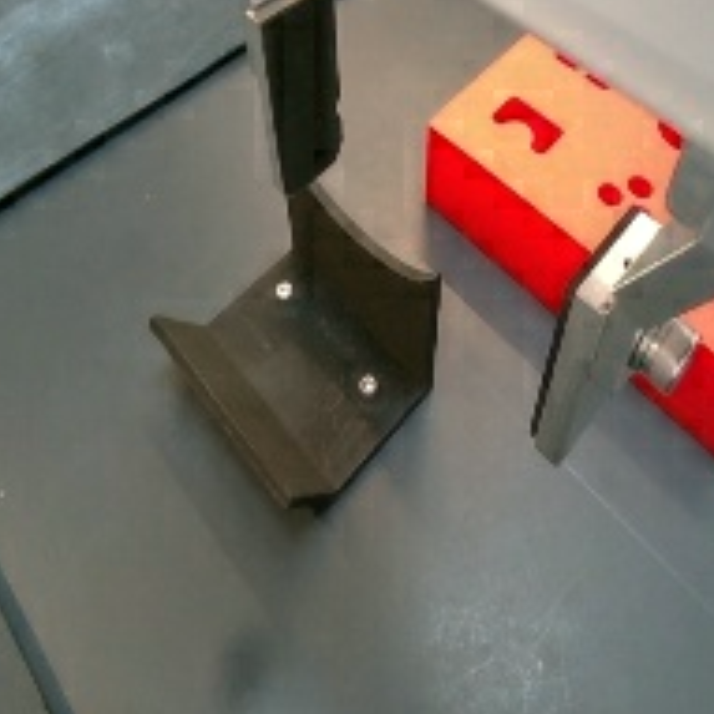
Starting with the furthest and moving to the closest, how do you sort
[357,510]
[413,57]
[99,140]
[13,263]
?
1. [413,57]
2. [99,140]
3. [13,263]
4. [357,510]

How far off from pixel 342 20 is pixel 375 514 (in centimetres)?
35.3

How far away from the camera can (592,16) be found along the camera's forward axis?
6.7 cm

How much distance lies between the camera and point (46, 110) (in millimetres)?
437

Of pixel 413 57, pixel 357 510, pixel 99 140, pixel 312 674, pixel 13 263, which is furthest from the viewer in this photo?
pixel 413 57

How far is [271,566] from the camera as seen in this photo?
0.299 meters

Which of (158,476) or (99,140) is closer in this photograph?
(158,476)

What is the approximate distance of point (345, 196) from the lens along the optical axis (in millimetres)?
420

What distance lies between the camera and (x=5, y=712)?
0.831 feet

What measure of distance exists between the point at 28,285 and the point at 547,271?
33.4 cm

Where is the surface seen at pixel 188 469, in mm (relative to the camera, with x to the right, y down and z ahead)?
(-93, 47, 327)

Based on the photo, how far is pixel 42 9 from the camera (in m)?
0.439

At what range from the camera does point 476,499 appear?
30.9 centimetres

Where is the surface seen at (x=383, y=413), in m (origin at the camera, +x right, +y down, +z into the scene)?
(0.015, 0.024, 0.329)

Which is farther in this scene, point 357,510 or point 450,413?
point 450,413

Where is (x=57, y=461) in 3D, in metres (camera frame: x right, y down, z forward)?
(-0.167, 0.044, 0.334)

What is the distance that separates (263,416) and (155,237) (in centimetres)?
15.0

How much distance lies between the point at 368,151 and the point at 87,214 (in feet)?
0.663

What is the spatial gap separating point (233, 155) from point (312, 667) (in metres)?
0.289

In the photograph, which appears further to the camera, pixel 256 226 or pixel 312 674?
pixel 256 226

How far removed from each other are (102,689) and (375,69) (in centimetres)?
38.6

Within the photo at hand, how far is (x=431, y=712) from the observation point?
0.263 metres

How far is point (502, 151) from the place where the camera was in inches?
14.12
